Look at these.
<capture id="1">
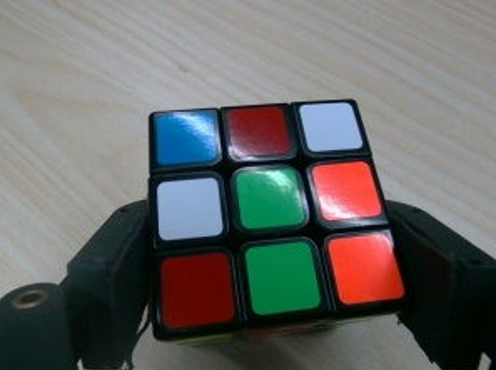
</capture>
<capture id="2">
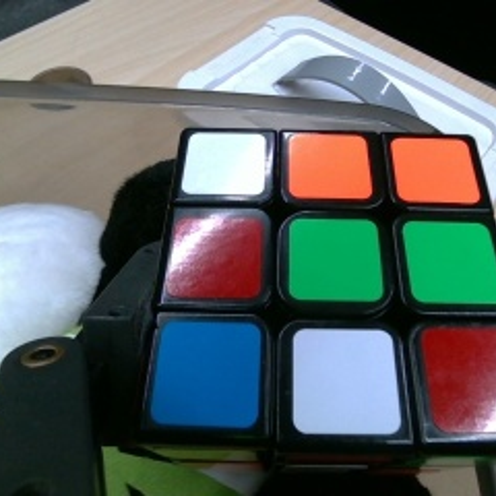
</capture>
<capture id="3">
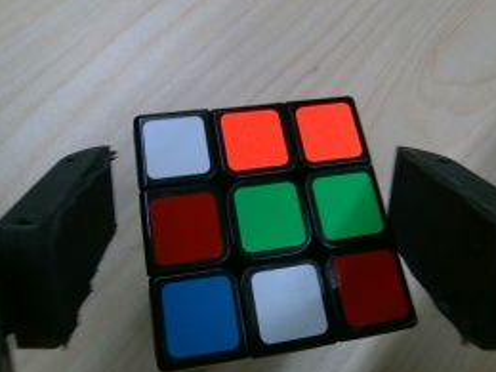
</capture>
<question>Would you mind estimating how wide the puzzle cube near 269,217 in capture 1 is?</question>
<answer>5.1 cm</answer>
